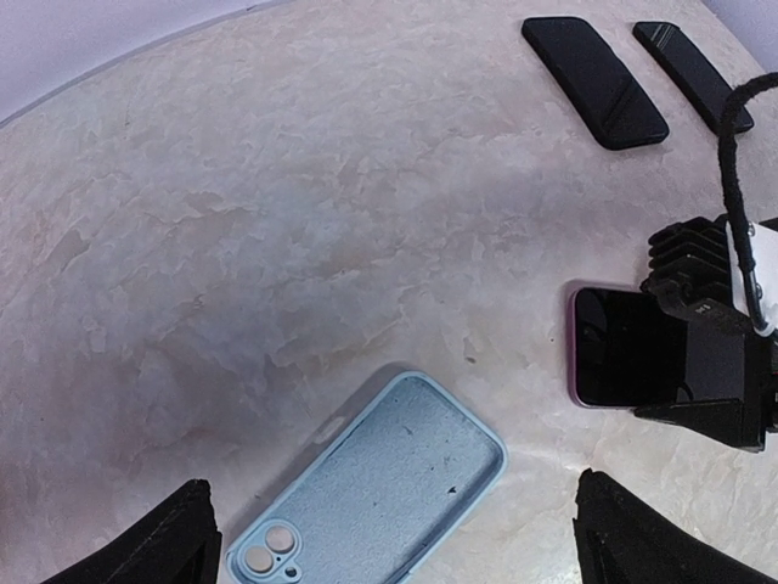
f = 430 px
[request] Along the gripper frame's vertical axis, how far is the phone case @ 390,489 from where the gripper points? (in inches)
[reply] 3.8 down
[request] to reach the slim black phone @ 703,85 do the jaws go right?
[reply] Yes.
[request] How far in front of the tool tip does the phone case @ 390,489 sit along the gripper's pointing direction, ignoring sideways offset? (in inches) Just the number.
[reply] 3.1
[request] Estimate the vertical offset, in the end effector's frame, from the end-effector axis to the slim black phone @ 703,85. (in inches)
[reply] 5.3 up
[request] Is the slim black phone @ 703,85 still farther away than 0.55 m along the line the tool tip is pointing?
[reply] No.
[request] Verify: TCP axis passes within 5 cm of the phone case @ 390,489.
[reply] No.
